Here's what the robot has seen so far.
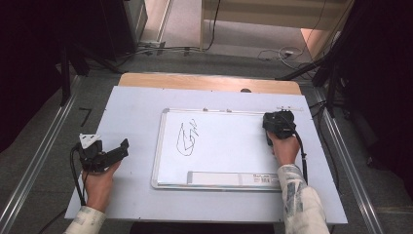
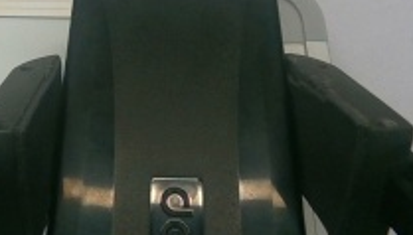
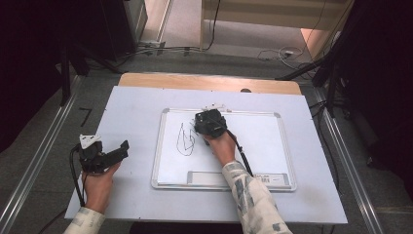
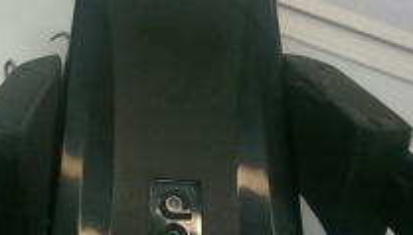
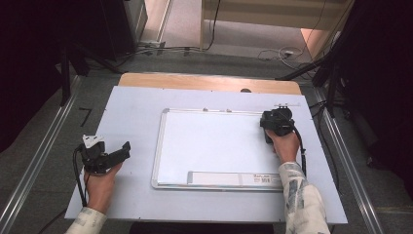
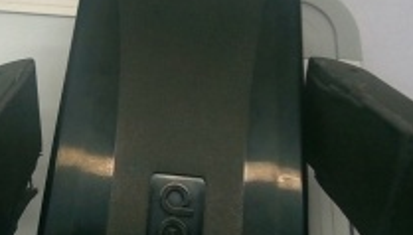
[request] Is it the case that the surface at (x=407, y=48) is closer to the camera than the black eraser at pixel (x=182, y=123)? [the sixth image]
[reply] no
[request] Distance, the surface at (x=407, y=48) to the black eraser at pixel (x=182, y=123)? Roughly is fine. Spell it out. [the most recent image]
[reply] ten centimetres
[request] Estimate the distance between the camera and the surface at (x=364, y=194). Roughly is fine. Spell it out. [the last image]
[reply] eight centimetres
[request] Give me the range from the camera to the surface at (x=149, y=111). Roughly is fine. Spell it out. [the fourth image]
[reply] eight centimetres
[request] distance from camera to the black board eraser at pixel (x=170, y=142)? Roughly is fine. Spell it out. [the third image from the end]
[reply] eight centimetres
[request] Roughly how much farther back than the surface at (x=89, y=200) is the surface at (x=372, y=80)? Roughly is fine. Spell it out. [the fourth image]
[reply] six centimetres
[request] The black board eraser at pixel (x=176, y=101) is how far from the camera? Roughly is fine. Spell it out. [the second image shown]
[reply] eight centimetres
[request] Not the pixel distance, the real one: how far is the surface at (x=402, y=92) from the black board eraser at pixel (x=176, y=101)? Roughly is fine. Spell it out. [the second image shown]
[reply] ten centimetres
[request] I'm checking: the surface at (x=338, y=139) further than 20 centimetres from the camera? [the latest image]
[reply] no
